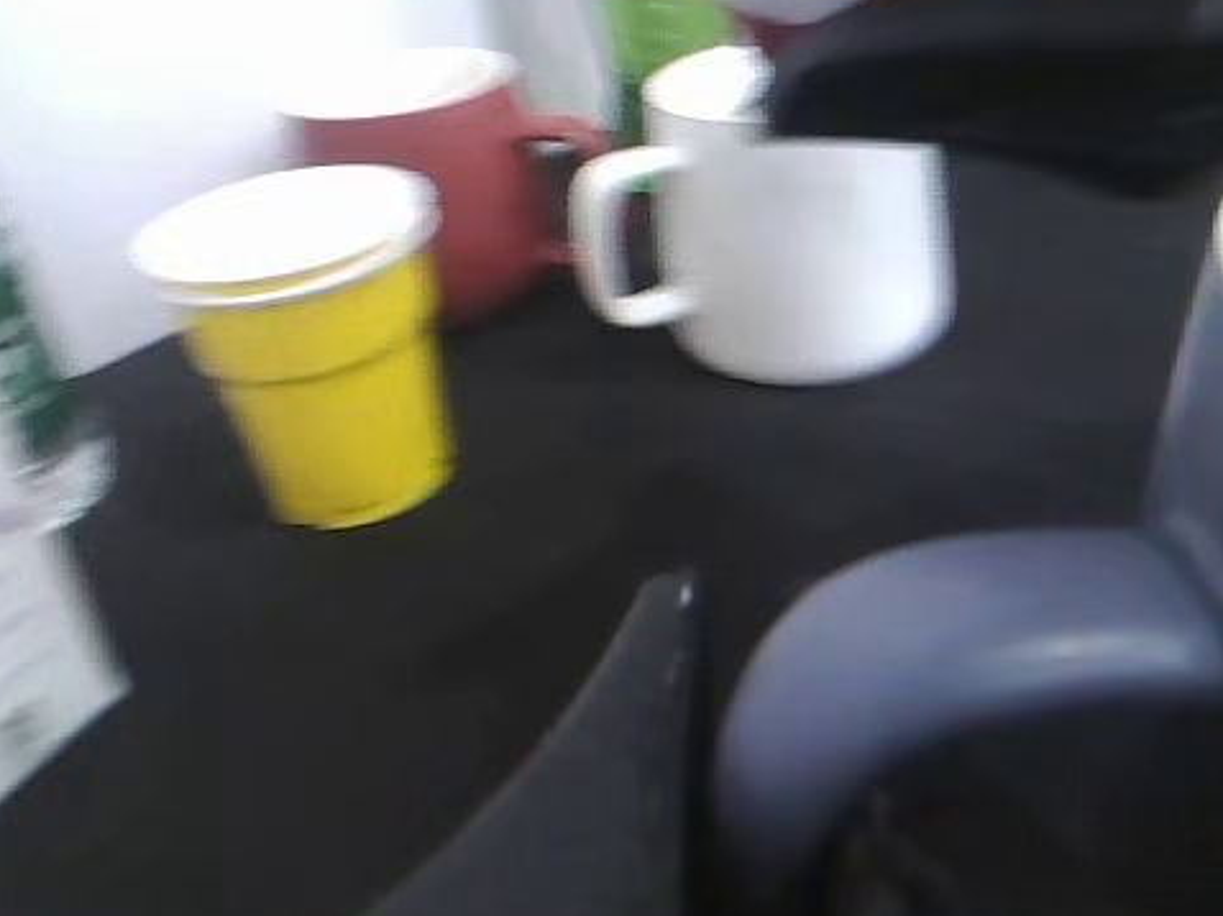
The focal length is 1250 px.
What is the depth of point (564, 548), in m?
0.322
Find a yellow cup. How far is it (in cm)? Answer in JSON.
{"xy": [333, 351], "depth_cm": 32.0}
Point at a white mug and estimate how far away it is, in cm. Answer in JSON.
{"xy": [791, 252], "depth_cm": 35.6}
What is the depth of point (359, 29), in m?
0.524
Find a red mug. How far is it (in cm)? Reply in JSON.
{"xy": [446, 175], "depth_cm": 42.1}
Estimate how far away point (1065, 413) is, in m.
0.346
